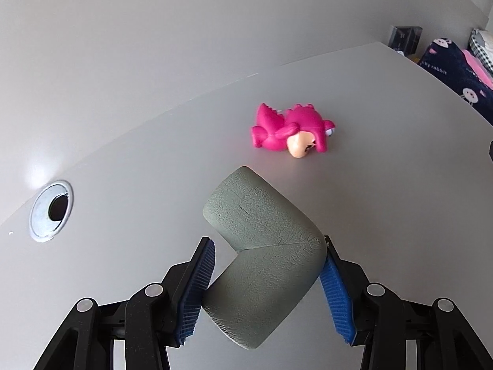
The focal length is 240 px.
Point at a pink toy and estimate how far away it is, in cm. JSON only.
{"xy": [301, 129], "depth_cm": 17.9}
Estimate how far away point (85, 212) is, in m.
0.166
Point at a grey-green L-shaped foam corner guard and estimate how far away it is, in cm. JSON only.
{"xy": [281, 247], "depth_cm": 9.7}
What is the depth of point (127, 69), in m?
0.175
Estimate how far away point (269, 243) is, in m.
0.099
